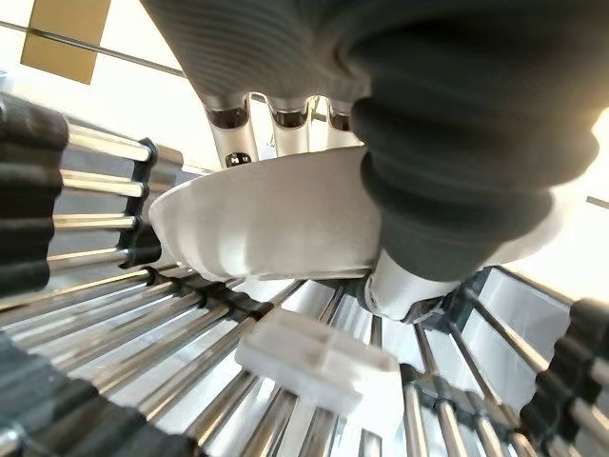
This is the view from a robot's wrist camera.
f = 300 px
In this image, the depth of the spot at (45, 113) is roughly 79 millimetres.
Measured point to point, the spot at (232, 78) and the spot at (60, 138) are 51 millimetres apart.
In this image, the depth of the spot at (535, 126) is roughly 48 millimetres.
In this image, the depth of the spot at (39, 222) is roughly 87 millimetres.
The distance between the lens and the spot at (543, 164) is 51 millimetres.
